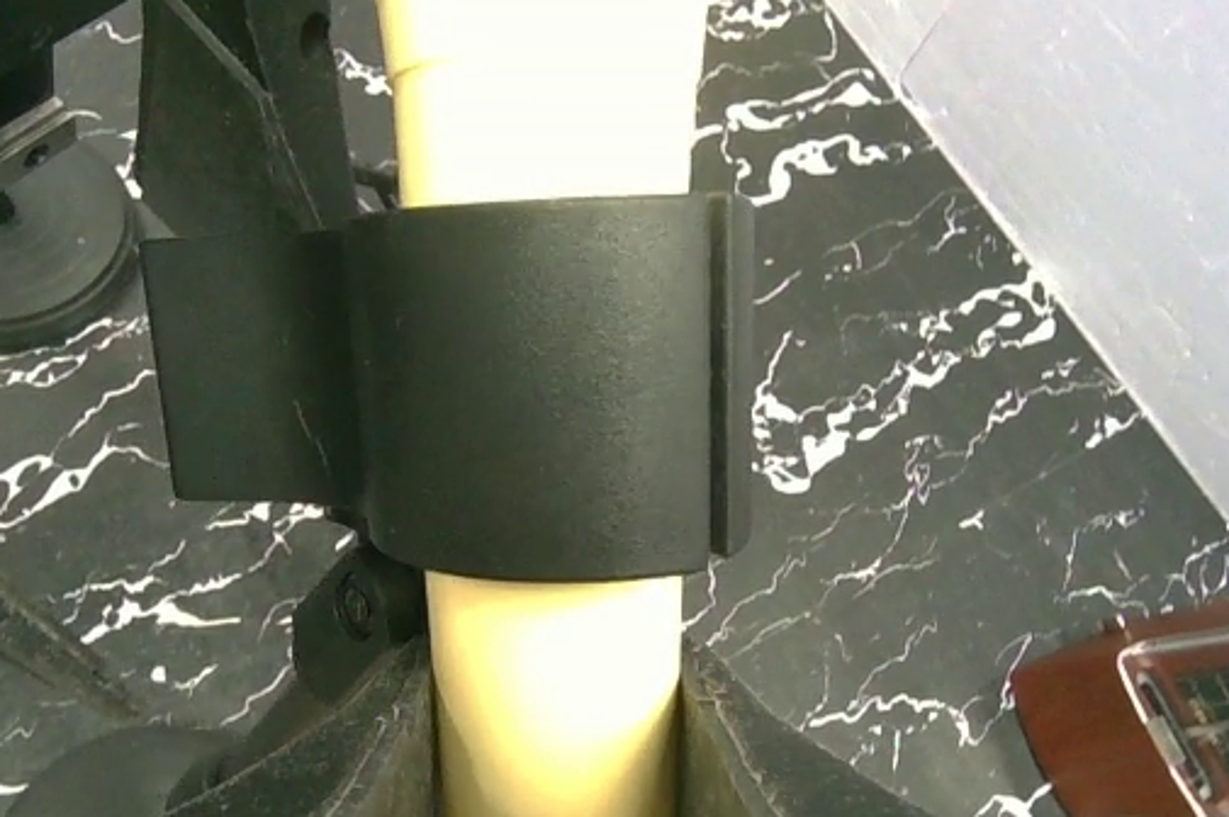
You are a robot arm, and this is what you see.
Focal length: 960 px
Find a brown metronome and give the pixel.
(1227, 720)
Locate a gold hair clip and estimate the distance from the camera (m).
I can't tell, because I don't see any gold hair clip.
